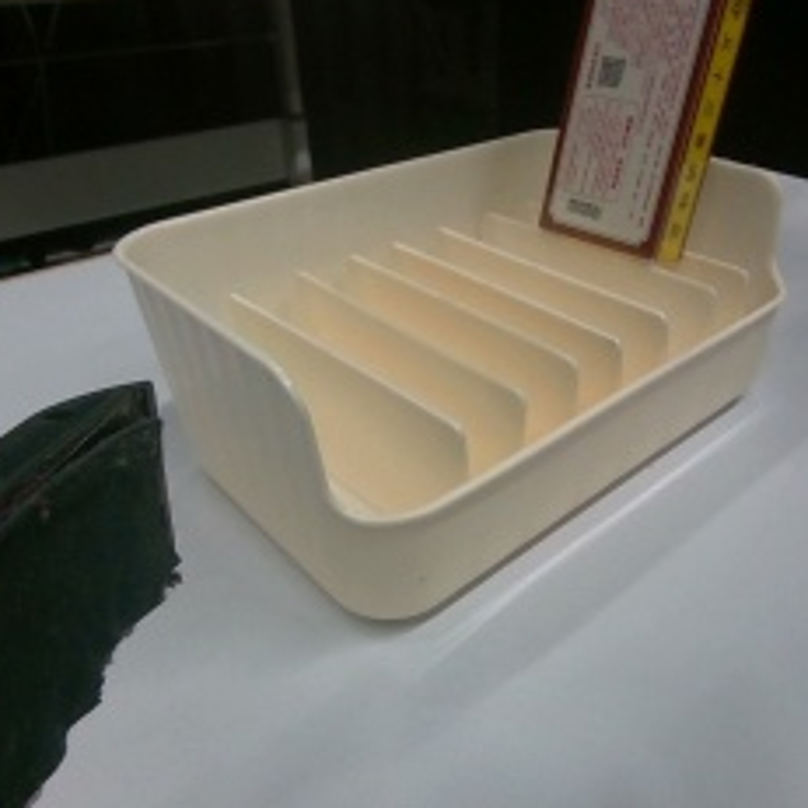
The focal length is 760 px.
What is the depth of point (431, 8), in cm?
180.5
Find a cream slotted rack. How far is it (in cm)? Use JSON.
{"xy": [257, 257], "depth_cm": 28.8}
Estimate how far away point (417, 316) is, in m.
0.29
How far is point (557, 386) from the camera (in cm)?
24.6
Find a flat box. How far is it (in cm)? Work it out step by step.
Location: (638, 99)
Endpoints: (573, 75), (717, 117)
Span in the image = sqrt((717 - 573)^2 + (117 - 75)^2) = 150 px
Actual span ≈ 6.3 cm
Depth = focal length * actual span / span in the image = 760 * 6.3 / 150 = 31.9 cm
